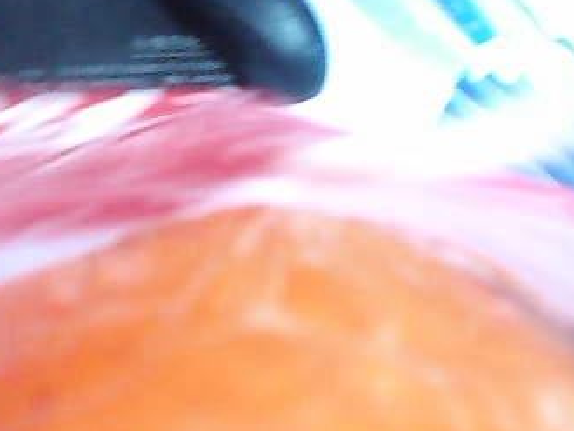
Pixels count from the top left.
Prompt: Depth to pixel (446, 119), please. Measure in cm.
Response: ~55.7 cm.

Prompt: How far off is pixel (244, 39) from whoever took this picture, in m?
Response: ~0.456 m.

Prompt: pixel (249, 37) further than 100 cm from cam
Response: No.

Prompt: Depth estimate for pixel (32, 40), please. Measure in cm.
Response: ~42.9 cm.

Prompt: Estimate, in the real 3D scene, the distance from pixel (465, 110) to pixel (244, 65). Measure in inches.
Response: ~7.4 in.

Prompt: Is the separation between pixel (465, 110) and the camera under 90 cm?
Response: Yes.

